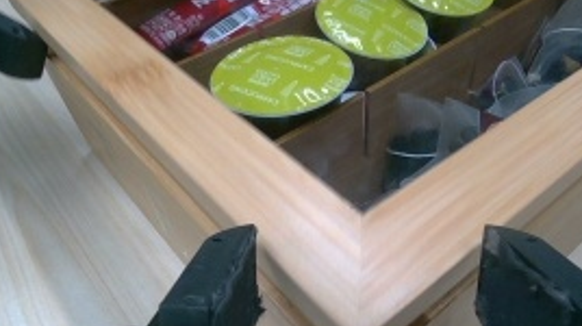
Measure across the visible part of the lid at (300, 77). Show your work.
Actual span ≈ 5.2 cm
Endpoints: (211, 77), (350, 77)
Span in the image = 350 - 211 = 139 px
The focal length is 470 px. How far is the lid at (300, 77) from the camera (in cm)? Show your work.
Depth = focal length * actual span / span in the image = 470 * 5.2 / 139 = 17.6 cm
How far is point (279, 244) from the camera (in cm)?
9.8
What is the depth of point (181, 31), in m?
0.233
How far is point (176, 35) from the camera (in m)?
0.232
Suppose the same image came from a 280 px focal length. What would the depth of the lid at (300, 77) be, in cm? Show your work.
Depth = focal length * actual span / span in the image = 280 * 5.2 / 139 = 10.5 cm
